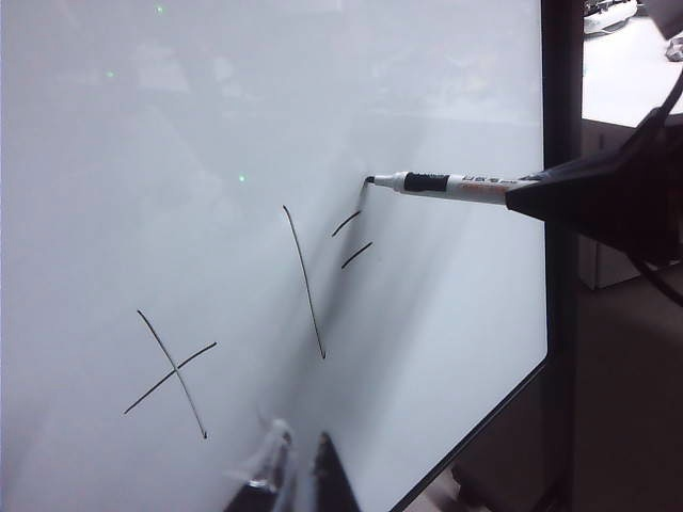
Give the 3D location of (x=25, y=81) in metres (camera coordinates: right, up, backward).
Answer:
(-0.134, 0.072, -0.199)

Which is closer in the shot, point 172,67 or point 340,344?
point 172,67

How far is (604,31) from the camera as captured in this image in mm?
1263

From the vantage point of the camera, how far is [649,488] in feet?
3.527

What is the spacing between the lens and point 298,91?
0.276 metres

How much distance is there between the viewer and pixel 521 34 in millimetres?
379

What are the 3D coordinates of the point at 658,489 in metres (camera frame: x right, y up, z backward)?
(0.681, -0.512, -1.068)

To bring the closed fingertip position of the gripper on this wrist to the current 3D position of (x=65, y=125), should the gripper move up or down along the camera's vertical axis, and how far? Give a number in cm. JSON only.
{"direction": "up", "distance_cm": 9.6}

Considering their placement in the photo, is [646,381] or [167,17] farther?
[646,381]

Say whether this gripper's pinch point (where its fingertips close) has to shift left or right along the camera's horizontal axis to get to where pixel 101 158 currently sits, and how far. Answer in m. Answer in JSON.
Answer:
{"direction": "left", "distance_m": 0.106}

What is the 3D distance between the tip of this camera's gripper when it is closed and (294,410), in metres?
0.275

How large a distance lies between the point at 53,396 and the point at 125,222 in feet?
0.318

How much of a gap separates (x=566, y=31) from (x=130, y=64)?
13.16 inches

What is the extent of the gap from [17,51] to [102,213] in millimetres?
75

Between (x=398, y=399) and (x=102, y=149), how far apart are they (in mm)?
317

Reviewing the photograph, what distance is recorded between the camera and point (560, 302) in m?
0.561

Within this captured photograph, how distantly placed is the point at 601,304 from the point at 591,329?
0.115 m

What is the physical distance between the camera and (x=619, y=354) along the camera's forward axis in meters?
1.372

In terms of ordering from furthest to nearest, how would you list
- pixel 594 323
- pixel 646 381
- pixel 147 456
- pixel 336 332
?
pixel 594 323
pixel 646 381
pixel 336 332
pixel 147 456

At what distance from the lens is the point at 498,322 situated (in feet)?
1.647

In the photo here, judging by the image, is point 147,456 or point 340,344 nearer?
point 147,456

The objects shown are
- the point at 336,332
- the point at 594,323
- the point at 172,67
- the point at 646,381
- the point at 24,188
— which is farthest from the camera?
the point at 594,323

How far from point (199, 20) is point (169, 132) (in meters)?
0.055

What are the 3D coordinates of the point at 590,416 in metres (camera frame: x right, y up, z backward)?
(0.615, -0.408, -1.247)

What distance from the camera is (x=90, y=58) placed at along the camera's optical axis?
0.210 meters

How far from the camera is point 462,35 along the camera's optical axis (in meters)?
0.340

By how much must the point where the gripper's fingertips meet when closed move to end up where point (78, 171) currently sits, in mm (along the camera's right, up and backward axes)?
(-115, 77, -127)
